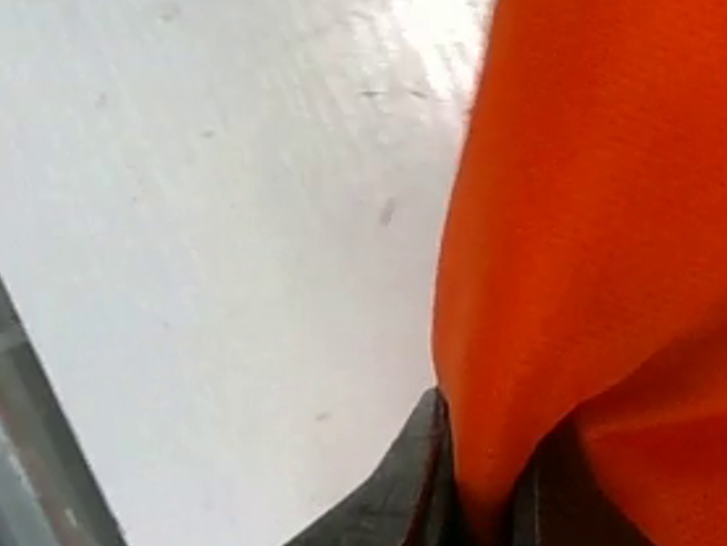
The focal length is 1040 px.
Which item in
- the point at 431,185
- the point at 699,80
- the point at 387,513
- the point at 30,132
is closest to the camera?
the point at 387,513

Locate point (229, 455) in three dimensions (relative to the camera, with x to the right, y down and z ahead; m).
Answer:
(-0.024, 0.034, 0.196)

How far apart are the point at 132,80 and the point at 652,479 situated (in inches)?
4.44

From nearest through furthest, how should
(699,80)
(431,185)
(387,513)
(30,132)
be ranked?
(387,513)
(699,80)
(431,185)
(30,132)

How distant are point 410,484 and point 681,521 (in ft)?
0.16

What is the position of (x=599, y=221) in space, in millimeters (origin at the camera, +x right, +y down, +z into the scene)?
(29, -6, 126)

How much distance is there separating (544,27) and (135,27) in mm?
83

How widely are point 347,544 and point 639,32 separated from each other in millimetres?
72

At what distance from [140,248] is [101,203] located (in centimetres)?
1.1

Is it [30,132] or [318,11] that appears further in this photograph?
[30,132]

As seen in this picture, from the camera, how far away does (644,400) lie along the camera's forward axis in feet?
0.44

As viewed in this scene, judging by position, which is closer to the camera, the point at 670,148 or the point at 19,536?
the point at 670,148

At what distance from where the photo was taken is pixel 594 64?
12.6cm

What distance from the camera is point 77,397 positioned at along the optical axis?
20.6 cm

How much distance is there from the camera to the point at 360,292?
0.18m

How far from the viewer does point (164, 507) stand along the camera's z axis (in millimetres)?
204

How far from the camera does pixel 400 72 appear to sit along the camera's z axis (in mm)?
170

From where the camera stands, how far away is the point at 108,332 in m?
0.20

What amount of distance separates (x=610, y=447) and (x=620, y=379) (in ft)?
0.04

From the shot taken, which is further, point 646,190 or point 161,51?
point 161,51

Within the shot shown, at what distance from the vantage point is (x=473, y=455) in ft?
0.38

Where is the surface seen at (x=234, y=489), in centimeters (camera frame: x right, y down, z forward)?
(-2.3, 4.0, 19.7)

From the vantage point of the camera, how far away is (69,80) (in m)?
0.19
